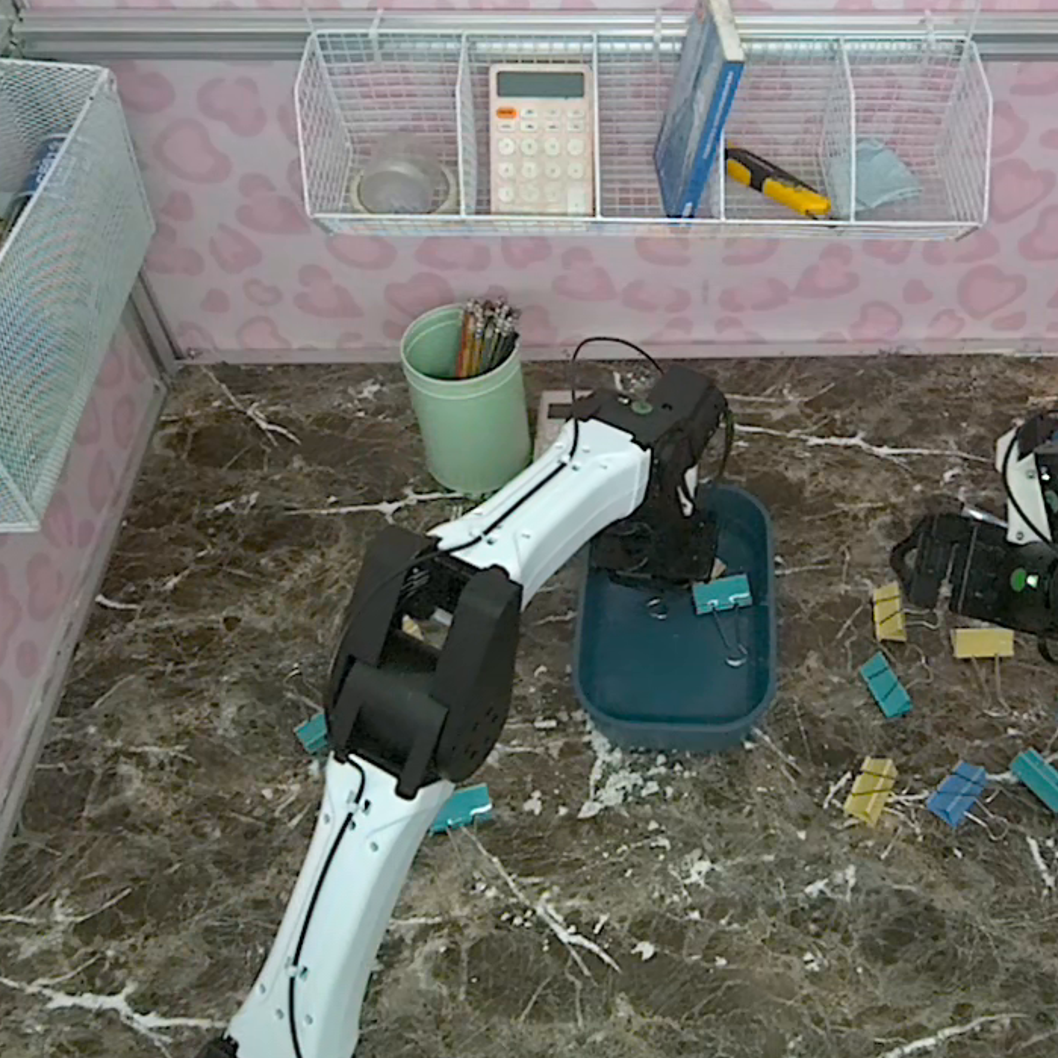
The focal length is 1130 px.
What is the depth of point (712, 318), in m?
1.244
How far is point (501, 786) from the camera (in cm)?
92.3
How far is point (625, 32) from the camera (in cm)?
94.1
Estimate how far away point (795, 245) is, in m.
1.185
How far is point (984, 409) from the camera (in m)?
1.184
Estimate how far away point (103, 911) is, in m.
0.865
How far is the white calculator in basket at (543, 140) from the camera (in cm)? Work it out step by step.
Real span ~ 13.3 cm
Edges: (543, 61), (543, 218)
Span in pixels = 218 - 61 = 157 px
Distance = focal length * real span / span in pixels = 1130 * 13.3 / 157 = 95.7 cm
